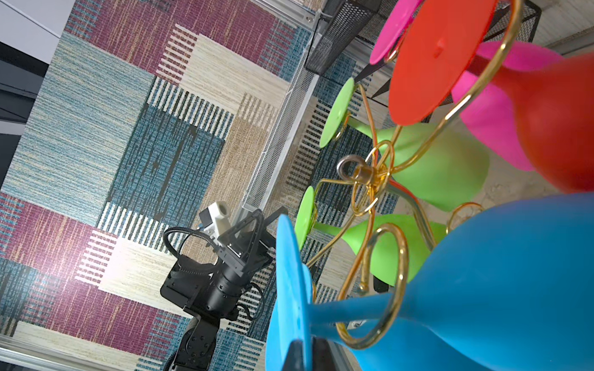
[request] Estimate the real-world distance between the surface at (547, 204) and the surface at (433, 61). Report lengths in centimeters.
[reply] Measured point to point, the surface at (547, 204) and the surface at (433, 61) are 7.8 cm apart.
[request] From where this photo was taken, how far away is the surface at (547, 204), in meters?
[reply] The camera sees the surface at (547, 204) at a depth of 0.121 m.
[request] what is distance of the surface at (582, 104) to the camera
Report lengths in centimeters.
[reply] In this image, the depth of the surface at (582, 104) is roughly 13.0 cm.
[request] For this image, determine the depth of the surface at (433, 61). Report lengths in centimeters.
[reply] The distance between the lens and the surface at (433, 61) is 13.4 cm.
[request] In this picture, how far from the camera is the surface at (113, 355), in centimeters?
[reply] The surface at (113, 355) has a depth from the camera of 78.1 cm.
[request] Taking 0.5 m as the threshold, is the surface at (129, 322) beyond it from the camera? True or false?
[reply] true
